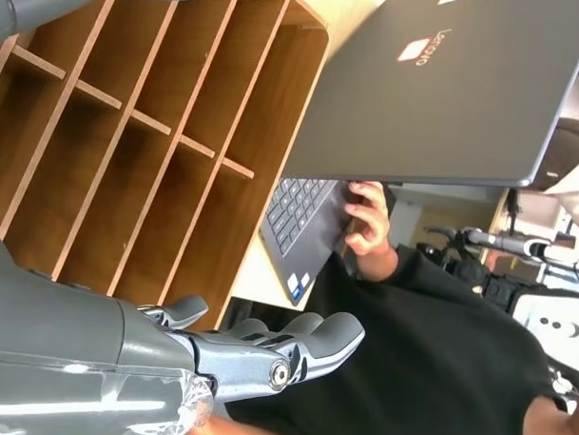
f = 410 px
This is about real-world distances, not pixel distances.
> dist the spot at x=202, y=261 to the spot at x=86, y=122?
0.088 metres.
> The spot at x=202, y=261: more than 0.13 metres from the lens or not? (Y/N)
Y.
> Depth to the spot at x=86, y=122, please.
0.177 metres.
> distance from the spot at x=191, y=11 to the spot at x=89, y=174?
0.097 metres.
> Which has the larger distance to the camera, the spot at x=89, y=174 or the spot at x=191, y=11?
The spot at x=191, y=11.
